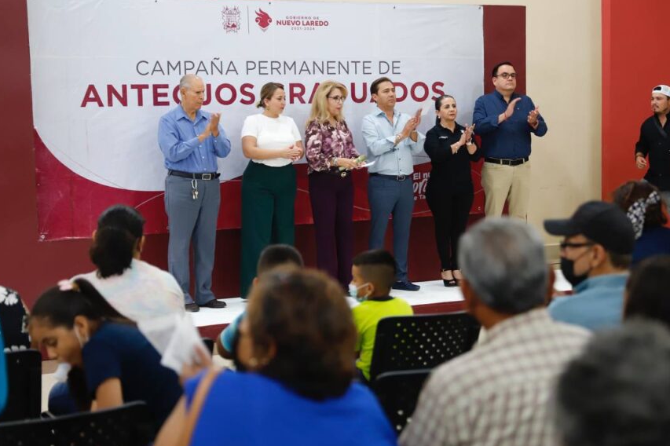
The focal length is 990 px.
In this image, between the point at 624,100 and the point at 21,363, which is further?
the point at 624,100

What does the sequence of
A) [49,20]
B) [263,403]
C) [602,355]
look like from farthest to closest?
[49,20]
[263,403]
[602,355]

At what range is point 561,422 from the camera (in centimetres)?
116

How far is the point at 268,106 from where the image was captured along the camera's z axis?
21.7 ft

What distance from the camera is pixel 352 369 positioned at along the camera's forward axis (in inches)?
70.0

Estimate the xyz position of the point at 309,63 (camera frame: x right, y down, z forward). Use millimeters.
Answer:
(-184, -1133, 7020)

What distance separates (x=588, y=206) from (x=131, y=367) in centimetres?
138

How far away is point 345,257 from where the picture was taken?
274 inches

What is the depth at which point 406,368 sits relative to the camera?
138 inches

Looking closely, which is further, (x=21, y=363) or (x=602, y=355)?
(x=21, y=363)

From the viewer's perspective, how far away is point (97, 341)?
2.68 metres

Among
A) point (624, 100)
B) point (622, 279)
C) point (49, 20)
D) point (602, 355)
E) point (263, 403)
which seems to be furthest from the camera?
point (624, 100)

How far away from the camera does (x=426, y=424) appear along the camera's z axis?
1.75 metres

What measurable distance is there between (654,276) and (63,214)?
15.8 ft

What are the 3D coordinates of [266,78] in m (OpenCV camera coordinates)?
(-0.48, -1.00, 6.89)

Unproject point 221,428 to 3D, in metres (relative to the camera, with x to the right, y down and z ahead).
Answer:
(-0.19, 0.34, 1.65)

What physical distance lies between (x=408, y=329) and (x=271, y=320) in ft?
5.74

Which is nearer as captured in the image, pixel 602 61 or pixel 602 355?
pixel 602 355

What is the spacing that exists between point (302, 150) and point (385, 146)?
2.14 ft

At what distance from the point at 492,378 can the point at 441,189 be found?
5.52m

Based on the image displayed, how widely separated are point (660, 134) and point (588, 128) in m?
1.42

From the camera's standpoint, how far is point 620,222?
9.28 ft

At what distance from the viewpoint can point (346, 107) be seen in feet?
23.6
